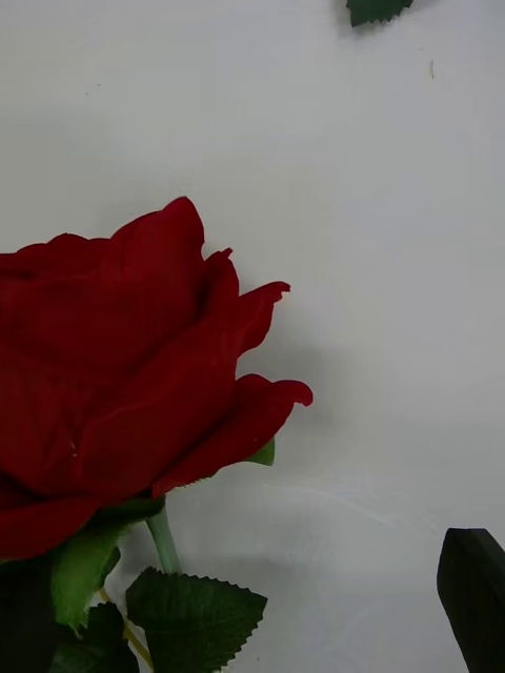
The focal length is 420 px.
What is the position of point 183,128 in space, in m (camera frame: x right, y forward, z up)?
(-0.020, 0.131, 0.067)

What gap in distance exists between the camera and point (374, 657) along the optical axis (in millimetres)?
147

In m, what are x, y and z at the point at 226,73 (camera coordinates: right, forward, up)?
(-0.007, 0.131, 0.085)

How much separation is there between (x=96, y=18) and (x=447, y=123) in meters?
0.117

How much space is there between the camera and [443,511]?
14.5 cm

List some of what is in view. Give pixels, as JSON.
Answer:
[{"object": "red bloom", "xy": [116, 358]}]

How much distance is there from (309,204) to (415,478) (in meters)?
0.101

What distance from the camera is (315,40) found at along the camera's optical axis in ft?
0.432

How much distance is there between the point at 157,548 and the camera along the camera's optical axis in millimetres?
135

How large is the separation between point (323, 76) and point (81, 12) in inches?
3.07

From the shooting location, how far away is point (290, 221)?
0.135 m

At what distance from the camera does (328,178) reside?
13.5 centimetres

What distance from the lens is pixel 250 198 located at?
13.4 cm

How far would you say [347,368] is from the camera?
0.140 m

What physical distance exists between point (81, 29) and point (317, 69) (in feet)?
0.246
